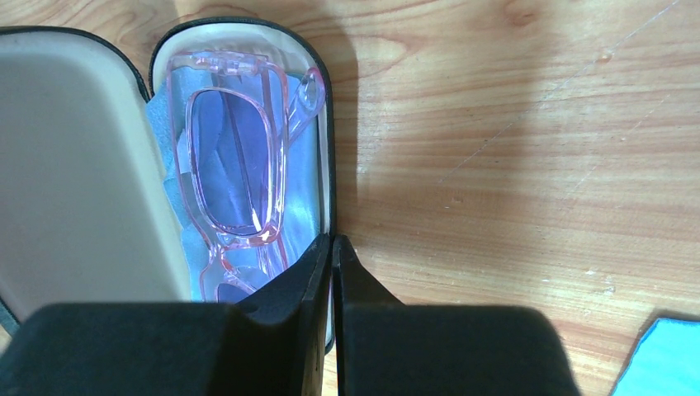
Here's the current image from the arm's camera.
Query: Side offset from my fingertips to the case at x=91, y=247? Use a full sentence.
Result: With respect to the gripper tips, the lateral displacement of the case at x=91, y=247 is 12.6 cm to the left.
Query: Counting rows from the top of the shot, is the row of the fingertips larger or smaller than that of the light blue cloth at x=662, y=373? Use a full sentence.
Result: The row number is smaller for the fingertips.
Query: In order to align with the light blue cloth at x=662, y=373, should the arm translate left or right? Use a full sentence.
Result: Measured against the claw, the light blue cloth at x=662, y=373 lies right.
